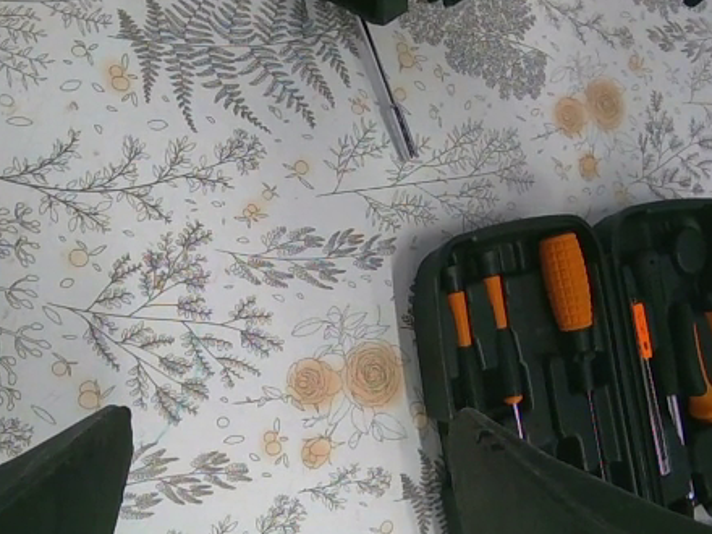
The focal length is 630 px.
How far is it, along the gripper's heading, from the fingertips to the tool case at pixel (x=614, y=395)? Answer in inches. About 6.1 in
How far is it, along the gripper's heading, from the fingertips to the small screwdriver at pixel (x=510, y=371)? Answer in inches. About 5.8 in
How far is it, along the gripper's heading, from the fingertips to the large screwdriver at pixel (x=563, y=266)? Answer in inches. About 8.3 in
